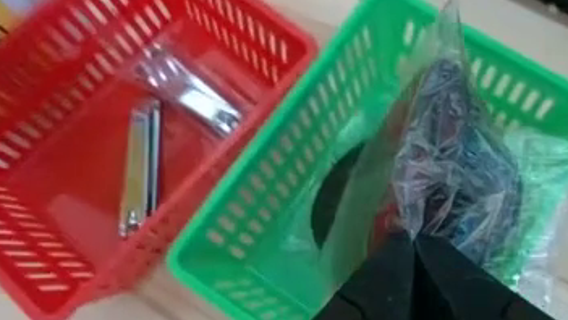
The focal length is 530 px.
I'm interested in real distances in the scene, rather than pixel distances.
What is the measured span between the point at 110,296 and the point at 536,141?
0.20m

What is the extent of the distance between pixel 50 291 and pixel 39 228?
5.4cm

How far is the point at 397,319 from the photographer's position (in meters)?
0.07

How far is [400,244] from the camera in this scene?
95 millimetres

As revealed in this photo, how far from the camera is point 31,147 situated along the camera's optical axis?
286mm

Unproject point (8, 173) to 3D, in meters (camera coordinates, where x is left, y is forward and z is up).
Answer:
(0.135, 0.283, -0.007)

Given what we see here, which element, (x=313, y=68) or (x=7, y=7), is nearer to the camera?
(x=313, y=68)

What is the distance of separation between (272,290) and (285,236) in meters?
0.03

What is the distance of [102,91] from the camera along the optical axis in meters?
0.29

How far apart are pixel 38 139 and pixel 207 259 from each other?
0.12 metres

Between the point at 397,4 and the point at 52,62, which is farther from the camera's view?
the point at 52,62

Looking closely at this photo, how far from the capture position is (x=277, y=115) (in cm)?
21.7

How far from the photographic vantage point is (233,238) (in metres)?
0.23

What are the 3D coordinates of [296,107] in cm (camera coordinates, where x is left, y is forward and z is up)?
(-0.6, 22.2, 2.2)

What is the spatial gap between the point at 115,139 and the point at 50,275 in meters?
0.08

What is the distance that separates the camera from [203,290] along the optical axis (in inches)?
7.77

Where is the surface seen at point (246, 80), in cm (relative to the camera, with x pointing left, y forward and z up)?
(1.8, 28.3, 4.2)

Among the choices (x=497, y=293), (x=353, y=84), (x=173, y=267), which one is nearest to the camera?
(x=497, y=293)

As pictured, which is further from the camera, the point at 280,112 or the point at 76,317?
the point at 76,317

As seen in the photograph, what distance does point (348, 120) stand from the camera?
0.27m

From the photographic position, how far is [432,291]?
0.08m

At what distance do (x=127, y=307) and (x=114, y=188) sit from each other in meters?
0.06

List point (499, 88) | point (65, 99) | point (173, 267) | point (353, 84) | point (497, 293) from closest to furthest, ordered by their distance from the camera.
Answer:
point (497, 293), point (173, 267), point (499, 88), point (353, 84), point (65, 99)
